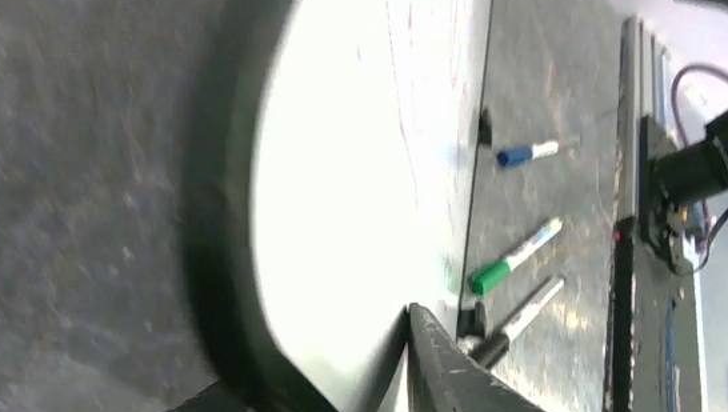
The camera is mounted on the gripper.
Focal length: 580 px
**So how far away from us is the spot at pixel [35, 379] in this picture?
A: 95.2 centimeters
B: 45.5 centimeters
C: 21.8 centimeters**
C

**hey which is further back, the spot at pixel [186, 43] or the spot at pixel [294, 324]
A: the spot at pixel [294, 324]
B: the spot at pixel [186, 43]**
B

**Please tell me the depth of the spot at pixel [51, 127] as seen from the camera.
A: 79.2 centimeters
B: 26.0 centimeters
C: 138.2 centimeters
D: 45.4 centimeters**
B

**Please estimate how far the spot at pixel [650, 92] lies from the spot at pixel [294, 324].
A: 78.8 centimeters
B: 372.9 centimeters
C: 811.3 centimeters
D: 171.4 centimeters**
A

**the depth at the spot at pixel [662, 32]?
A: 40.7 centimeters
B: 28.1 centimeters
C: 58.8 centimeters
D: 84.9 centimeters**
D

